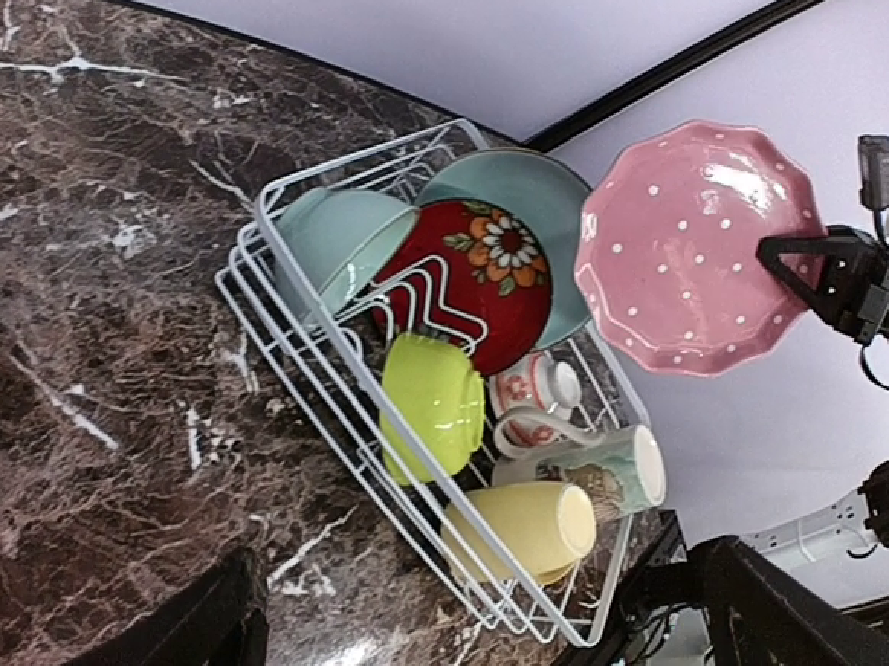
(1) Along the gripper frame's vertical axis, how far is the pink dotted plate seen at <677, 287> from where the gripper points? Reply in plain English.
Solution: The up/down move of the end effector in its own frame that lines it up with the pink dotted plate seen at <677, 287> is 5.4cm down.
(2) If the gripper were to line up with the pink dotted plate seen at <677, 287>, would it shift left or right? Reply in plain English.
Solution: The lateral correction needed for the pink dotted plate seen at <677, 287> is to the right.
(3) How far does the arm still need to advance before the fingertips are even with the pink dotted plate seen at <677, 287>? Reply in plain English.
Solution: The fingertips would draw level with the pink dotted plate seen at <677, 287> after a forward move of 28.1cm.
